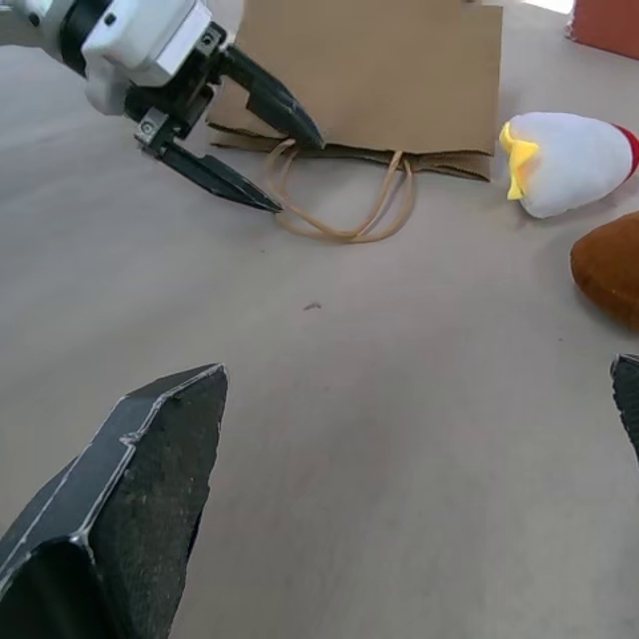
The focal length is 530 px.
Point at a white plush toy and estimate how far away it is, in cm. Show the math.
Location: (569, 160)
Edges: (566, 113), (579, 205)
Size in pixels = sqrt((579 - 566)^2 + (205 - 113)^2) = 93 px
Physical size ≈ 5.7 cm
Depth = focal length * physical size / size in pixels = 530 * 5.7 / 93 = 32.5 cm
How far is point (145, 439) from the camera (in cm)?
6.8
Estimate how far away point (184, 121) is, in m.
0.289
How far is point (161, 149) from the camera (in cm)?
29.1
